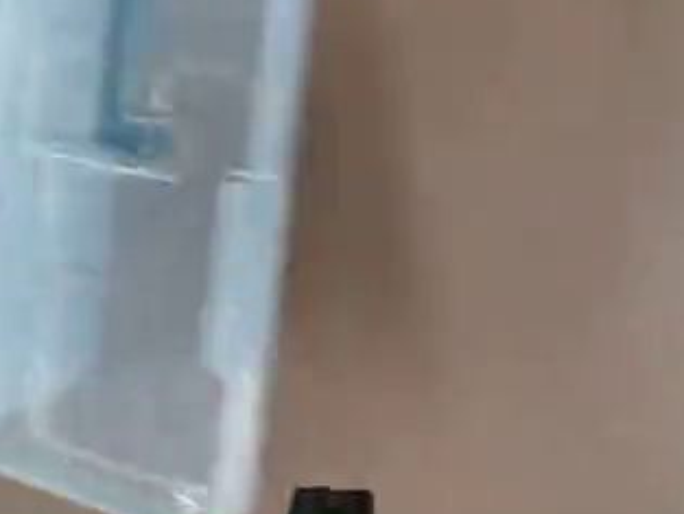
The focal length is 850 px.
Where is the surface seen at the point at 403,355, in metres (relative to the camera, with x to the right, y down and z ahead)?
(0.026, 0.041, 0.355)

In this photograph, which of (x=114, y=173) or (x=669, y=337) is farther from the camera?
(x=669, y=337)

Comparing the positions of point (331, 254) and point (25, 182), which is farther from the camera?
point (331, 254)

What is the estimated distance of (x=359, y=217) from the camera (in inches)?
14.11

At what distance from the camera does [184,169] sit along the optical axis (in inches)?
11.43

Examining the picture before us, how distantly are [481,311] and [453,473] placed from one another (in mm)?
69

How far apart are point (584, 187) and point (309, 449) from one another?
0.161 m

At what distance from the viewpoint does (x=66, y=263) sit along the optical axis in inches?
12.27

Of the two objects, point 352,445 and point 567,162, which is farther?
point 352,445

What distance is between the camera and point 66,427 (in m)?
0.316

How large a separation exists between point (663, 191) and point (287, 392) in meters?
0.178

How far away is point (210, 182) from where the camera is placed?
0.282 m

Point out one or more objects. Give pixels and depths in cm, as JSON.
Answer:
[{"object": "opened translucent box", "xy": [9, 97], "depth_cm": 29.3}]

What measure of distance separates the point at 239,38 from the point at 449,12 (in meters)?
0.104

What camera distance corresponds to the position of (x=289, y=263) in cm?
36.9

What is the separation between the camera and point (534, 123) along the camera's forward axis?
334 mm

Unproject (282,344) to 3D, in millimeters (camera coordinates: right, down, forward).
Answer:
(-25, 38, 372)

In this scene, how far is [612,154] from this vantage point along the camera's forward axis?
326 mm
